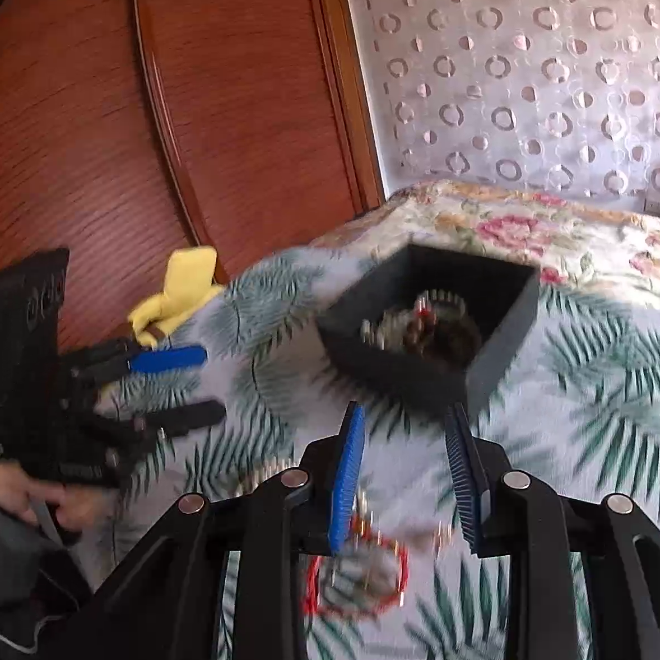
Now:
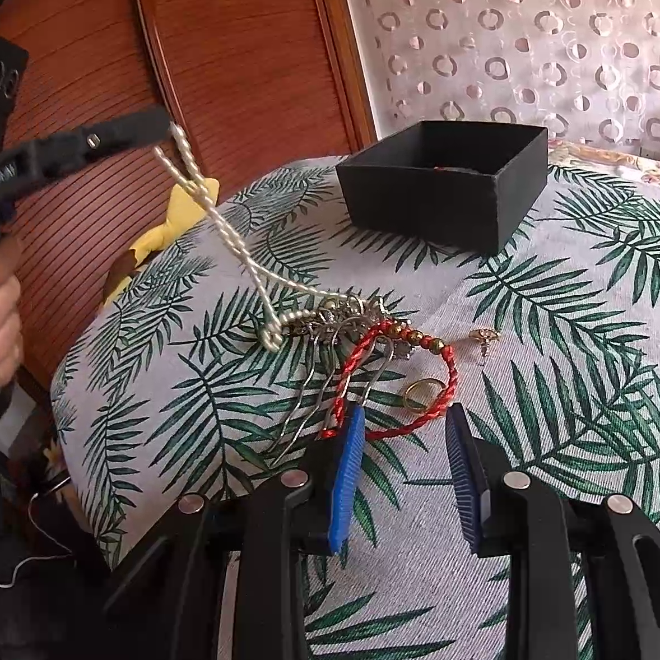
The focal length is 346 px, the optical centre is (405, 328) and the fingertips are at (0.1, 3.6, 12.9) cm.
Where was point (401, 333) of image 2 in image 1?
[364, 534]
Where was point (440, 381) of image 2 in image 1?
[395, 576]
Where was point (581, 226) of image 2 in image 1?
[563, 385]
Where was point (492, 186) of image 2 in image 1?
[464, 378]
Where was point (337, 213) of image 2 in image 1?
[320, 346]
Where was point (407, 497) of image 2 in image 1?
[362, 659]
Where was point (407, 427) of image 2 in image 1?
[364, 610]
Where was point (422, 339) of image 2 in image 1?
[381, 537]
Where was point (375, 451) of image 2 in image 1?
[339, 622]
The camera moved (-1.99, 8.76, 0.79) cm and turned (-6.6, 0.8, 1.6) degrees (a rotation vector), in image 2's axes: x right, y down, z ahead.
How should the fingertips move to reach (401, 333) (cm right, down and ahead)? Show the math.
Same point in image 1: (364, 534)
Lens distortion: too large to triangulate
Depth by eye ≈ 16.3 cm
Right of the camera = (x - centre x) × depth / focal length = (401 - 405) × 16.3 / 346 = -0.2 cm
Down from the camera = (y - centre y) × depth / focal length = (333 - 328) × 16.3 / 346 = 0.2 cm
Offset = (right, down, depth) - fingertips = (-0.2, 0.2, 16.3) - (0.1, 3.6, 12.9) = (-0.3, -3.4, 3.4) cm
Between the fingers? no
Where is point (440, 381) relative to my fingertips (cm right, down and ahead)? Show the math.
Same point in image 1: (395, 576)
Lens distortion: too large to triangulate
Depth by eye ≈ 15.9 cm
Right of the camera = (x - centre x) × depth / focal length = (440 - 405) × 15.9 / 346 = 1.6 cm
Down from the camera = (y - centre y) × depth / focal length = (381 - 328) × 15.9 / 346 = 2.4 cm
Offset = (right, down, depth) - fingertips = (1.6, 2.4, 15.9) - (0.1, 3.6, 12.9) = (1.5, -1.2, 3.0) cm
Between the fingers? no
